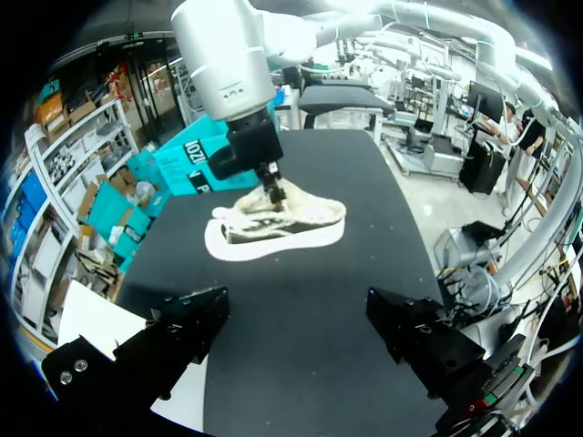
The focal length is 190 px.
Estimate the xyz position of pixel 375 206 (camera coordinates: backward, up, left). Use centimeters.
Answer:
(-40.5, 3.9, -17.5)

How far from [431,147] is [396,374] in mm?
2043

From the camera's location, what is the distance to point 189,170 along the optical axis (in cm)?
44.4

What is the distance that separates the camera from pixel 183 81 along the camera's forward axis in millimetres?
2325

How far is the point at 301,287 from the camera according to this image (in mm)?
297

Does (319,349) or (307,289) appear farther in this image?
(307,289)

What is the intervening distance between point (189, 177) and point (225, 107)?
1.150 feet

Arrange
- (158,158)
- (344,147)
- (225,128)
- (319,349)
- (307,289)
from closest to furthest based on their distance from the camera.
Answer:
(319,349)
(307,289)
(158,158)
(344,147)
(225,128)

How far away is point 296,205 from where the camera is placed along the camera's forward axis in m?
0.33

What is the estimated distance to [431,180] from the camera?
161.8 cm

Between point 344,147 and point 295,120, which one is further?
point 295,120

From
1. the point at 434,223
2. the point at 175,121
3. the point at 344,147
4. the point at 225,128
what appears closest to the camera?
the point at 344,147

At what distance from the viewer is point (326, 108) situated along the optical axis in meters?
1.16

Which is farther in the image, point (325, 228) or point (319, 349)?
point (325, 228)

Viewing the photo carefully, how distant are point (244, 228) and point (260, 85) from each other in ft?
0.70

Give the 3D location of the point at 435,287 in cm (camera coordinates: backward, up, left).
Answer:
(-26.0, -11.1, -24.3)

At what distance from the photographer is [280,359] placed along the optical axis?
22.1cm

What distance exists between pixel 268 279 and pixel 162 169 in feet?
1.44

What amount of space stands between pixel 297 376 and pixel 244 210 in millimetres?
276

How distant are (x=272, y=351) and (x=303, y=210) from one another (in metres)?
0.23

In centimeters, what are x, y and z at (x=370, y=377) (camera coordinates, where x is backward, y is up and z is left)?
(-18.7, -21.0, -10.0)

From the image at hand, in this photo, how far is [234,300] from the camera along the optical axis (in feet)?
0.94

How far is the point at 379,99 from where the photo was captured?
1.26 metres
